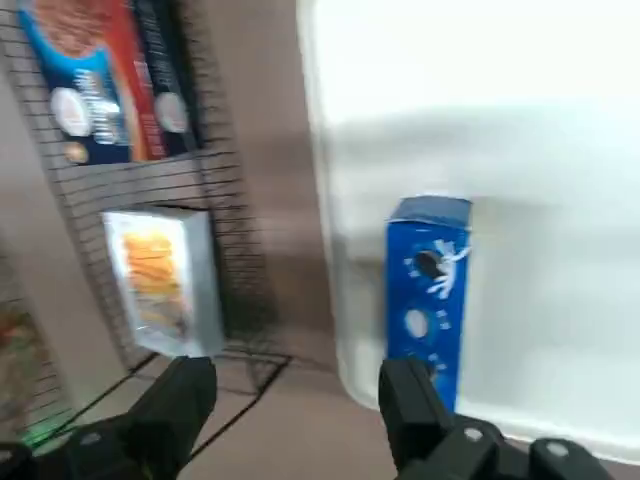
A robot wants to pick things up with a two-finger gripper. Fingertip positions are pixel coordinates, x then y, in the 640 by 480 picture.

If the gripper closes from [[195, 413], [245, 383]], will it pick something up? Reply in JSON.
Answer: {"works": false, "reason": "slips"}

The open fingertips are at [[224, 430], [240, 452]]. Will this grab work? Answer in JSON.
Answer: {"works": false, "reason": "misses"}

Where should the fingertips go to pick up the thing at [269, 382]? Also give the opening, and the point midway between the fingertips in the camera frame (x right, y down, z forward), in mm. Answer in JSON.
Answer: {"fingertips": [[224, 403], [242, 425]], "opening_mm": 28, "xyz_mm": [-84, 160, 361]}

